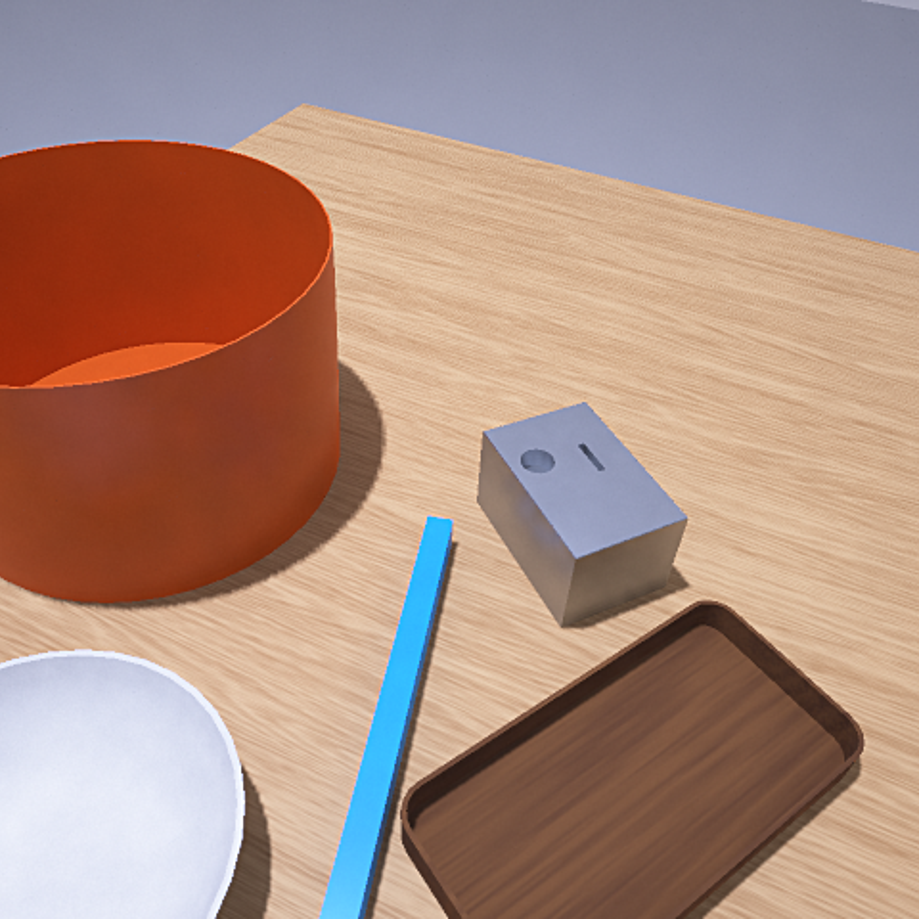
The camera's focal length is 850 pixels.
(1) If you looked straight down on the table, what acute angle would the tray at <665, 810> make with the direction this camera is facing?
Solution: 52 degrees.
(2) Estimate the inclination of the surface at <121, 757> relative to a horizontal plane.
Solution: 33 degrees.
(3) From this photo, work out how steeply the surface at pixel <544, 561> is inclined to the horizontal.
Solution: 90 degrees.
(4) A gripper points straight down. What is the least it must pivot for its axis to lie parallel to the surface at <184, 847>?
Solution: 55 degrees.
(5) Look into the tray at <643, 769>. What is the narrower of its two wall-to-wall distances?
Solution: 4.1 in.
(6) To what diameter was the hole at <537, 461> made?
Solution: 0.8 in.
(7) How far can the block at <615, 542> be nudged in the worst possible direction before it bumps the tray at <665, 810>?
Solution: 1.1 in.
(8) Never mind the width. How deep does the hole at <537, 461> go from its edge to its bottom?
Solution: 0.5 in.
